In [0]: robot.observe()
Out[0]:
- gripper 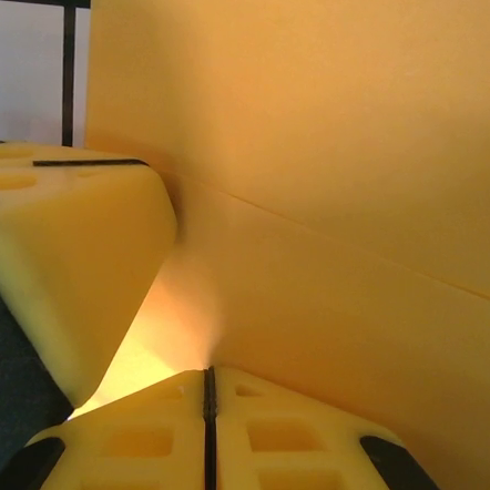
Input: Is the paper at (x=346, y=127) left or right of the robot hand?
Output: right
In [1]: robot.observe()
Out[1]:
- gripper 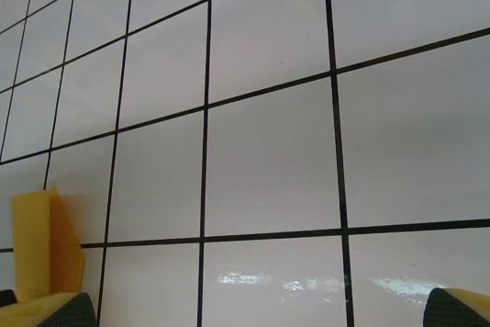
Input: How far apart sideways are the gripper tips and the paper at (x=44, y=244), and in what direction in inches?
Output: left by 7.0 in
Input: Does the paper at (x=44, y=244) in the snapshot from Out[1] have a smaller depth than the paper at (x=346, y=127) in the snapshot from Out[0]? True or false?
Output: false
